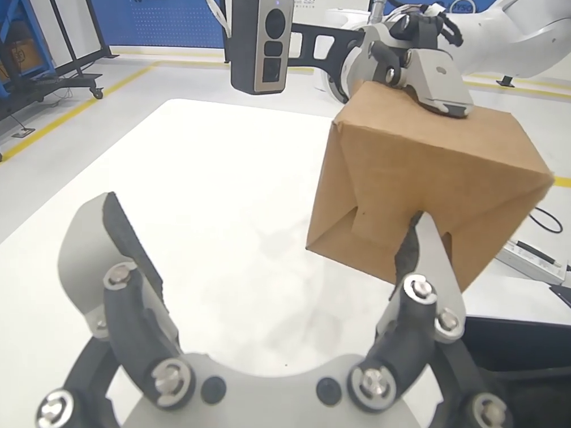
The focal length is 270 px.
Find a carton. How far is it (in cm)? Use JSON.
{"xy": [427, 163], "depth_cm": 10.5}
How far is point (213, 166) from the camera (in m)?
0.515
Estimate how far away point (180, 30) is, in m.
2.883
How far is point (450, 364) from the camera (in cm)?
7.1
